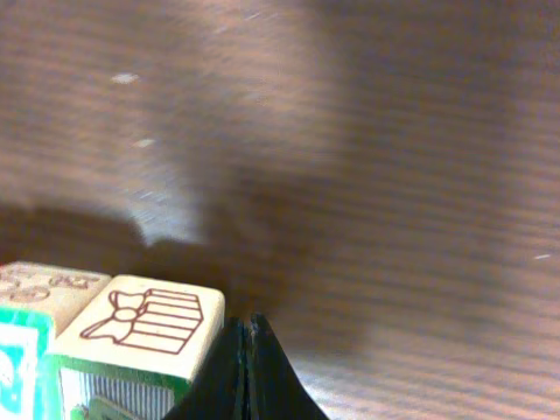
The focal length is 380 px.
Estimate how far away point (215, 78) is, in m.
0.10
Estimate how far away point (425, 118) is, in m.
0.10
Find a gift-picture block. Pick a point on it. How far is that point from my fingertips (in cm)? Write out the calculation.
Where the fingertips would meet: pixel (236, 347), depth ≈ 9.5 cm
Gift-picture block: pixel (125, 357), depth ≈ 7.0 cm
Ahead = object depth - fingertip depth = 7.0 - 9.5 = -2.5 cm
Right of the fingertips ≈ -2.1 cm
Down from the fingertips ≈ -0.7 cm
Straight-line distance = √(ahead² + right² + down²) = √((-2.5)² + (-2.1)² + (-0.7)²) = 3.3 cm
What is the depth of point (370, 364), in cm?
10.1
